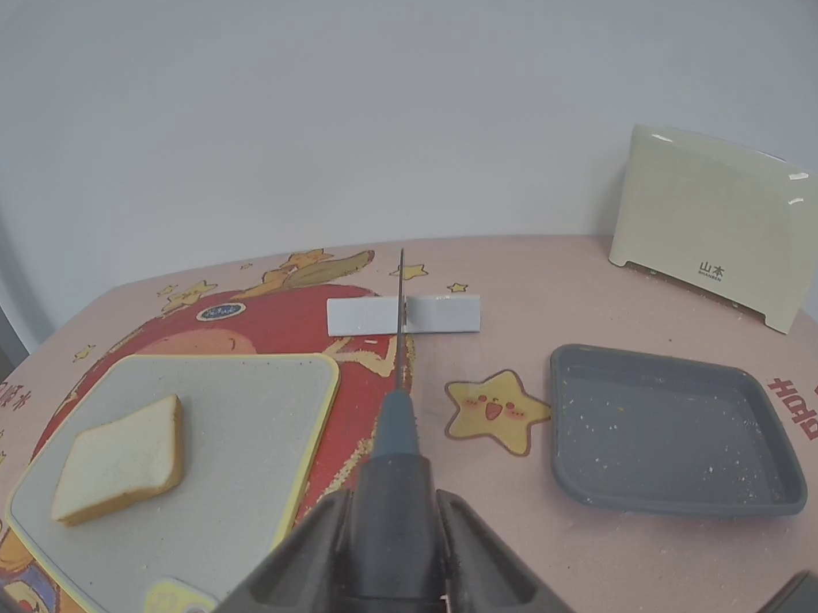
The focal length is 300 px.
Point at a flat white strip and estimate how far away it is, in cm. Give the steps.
Pixel: (442, 314)
Edge pixels: (327, 317), (480, 312)
Size in the image = √((480 - 327)² + (317 - 312)²) = 153 px
Physical size ≈ 11.1 cm
Depth = focal length · physical size / size in the image = 300 · 11.1 / 153 = 21.8 cm
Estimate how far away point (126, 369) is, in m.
0.22
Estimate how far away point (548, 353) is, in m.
0.18
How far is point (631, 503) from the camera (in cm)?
9.2
